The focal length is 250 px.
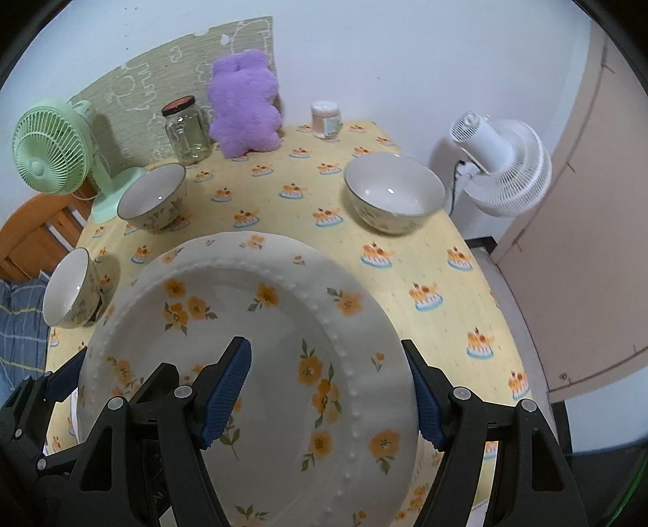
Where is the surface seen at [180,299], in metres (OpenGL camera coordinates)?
(-0.090, -0.014, -0.139)

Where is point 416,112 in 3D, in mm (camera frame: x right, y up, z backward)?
(248, 431, -514)

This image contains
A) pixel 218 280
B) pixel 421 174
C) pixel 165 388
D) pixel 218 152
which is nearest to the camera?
pixel 165 388

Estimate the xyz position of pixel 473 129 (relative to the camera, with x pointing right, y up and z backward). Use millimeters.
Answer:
(329, 324, -399)

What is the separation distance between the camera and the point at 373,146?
0.438m

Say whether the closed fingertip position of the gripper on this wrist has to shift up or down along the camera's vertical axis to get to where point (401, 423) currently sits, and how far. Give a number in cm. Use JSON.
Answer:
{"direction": "down", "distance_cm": 1.8}

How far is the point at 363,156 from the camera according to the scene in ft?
0.983

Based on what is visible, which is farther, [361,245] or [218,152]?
[218,152]

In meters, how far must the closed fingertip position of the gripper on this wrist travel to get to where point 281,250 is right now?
0.056

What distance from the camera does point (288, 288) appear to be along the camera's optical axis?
11.9 centimetres

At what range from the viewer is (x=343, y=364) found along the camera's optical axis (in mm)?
95

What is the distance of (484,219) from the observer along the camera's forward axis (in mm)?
996

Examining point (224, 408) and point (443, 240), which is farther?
point (443, 240)

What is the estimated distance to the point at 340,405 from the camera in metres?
0.093

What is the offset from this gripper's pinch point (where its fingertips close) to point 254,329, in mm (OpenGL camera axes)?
(-40, 7, -8)

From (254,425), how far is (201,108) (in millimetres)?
538

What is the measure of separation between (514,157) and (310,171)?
49.7 centimetres

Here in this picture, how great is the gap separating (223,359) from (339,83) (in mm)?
579

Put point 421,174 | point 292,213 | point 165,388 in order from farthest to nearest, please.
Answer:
point 292,213 → point 421,174 → point 165,388

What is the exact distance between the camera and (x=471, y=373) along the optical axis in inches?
8.59

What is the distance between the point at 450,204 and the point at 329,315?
2.131 feet

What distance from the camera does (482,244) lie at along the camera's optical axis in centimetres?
118.3

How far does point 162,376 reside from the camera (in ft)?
0.347

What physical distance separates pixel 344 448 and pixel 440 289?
0.239 m

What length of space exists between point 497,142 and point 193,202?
64.6cm

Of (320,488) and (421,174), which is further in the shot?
(421,174)

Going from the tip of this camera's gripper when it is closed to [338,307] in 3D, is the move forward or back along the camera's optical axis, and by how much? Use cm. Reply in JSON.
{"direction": "back", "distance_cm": 2.0}
